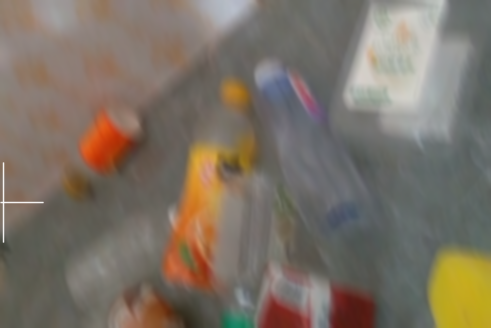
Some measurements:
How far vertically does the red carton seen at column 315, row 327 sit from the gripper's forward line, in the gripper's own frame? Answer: 17.8 cm down.
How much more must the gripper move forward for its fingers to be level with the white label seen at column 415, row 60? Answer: 23.5 cm.
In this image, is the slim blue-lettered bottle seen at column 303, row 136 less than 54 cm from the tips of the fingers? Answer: Yes.
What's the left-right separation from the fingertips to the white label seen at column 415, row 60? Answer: 15.1 cm to the right.
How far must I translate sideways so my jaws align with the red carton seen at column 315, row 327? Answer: 7.0 cm to the right.
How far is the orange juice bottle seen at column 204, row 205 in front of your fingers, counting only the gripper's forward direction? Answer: 26.4 cm.
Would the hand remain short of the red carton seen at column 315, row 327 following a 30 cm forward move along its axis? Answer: No.
